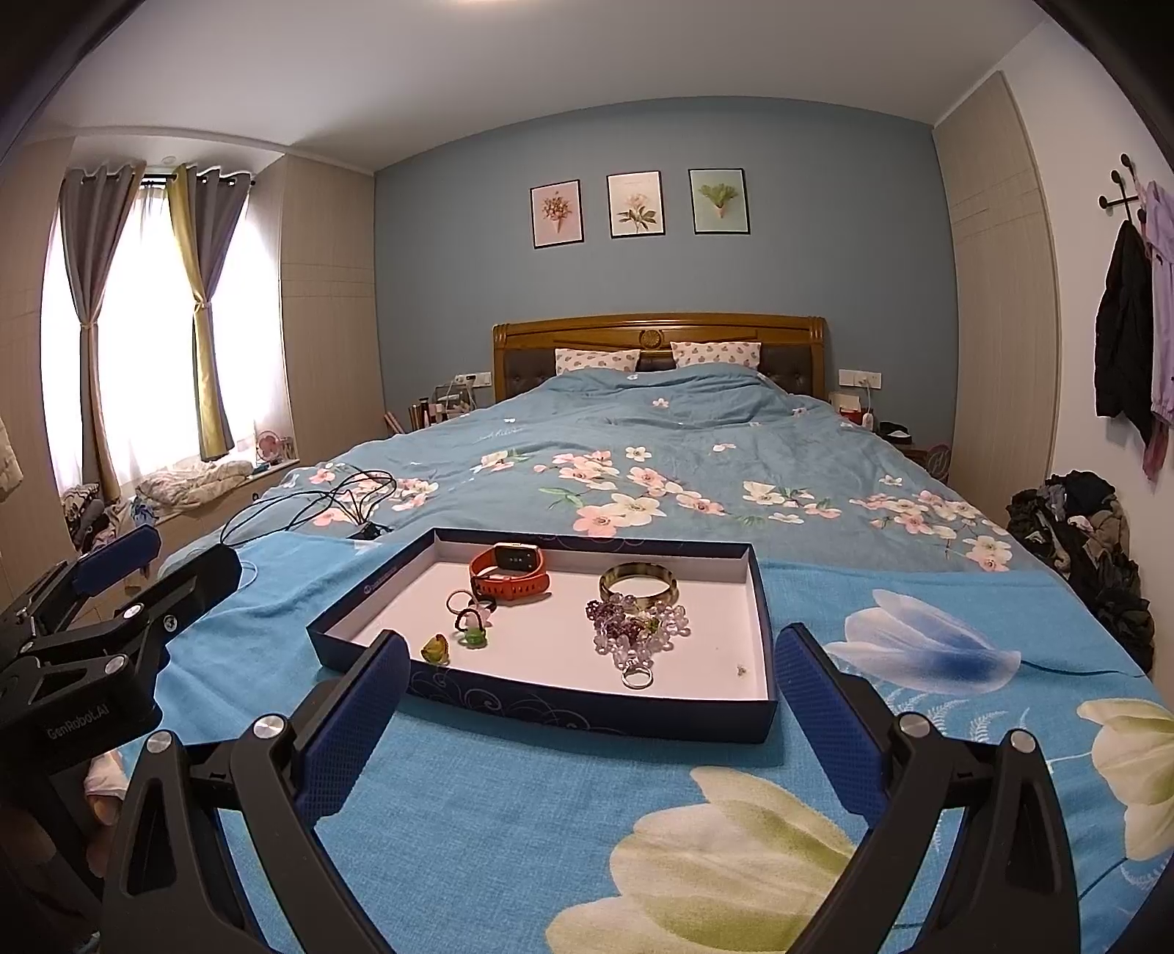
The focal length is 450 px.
**Width across the orange watch, please. [cm] No need to be exact.**
7 centimetres

